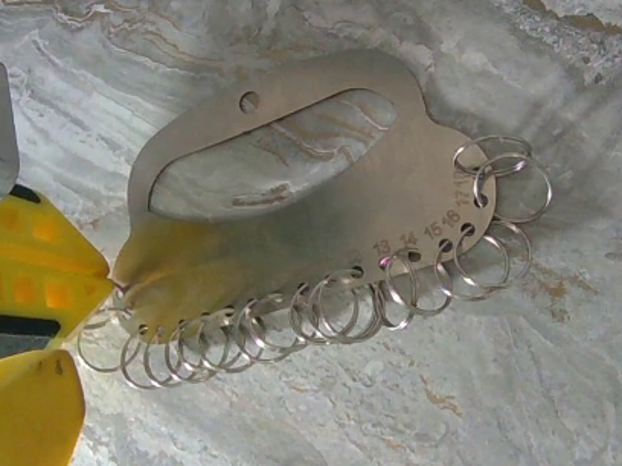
The breadth of the metal plate at 400,198 is about 7.6 cm.
The estimated depth of the metal plate at 400,198 from the camera is 19.4 cm.
